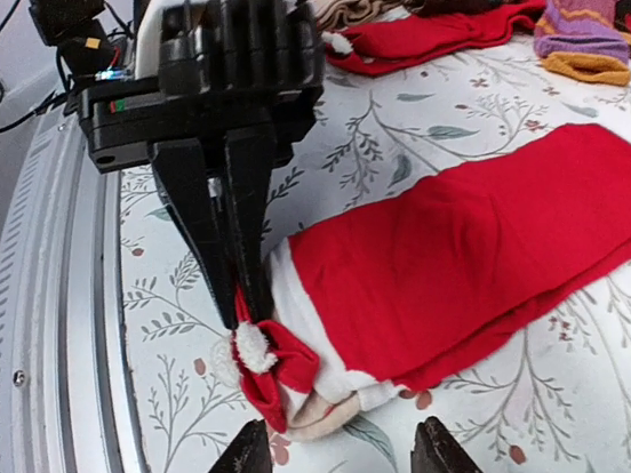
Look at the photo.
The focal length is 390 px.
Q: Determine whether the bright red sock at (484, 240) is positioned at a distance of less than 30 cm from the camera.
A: yes
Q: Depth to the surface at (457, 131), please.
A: I'd say 22.1 cm.
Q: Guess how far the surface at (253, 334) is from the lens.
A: About 14.4 cm from the camera.
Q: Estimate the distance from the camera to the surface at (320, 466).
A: About 12.9 cm from the camera.
